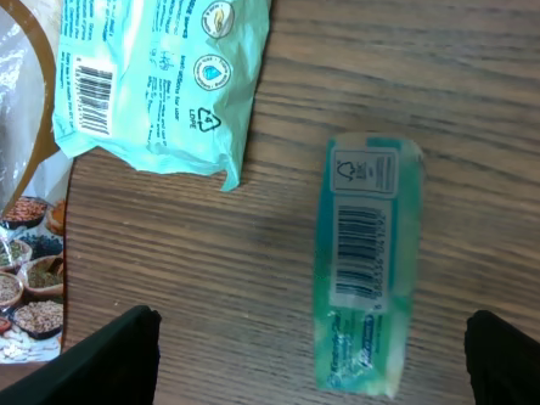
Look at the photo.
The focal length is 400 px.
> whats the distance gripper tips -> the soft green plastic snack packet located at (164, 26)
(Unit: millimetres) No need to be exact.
112
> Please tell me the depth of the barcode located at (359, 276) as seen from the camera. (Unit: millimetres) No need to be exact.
110
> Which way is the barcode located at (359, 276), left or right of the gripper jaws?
right
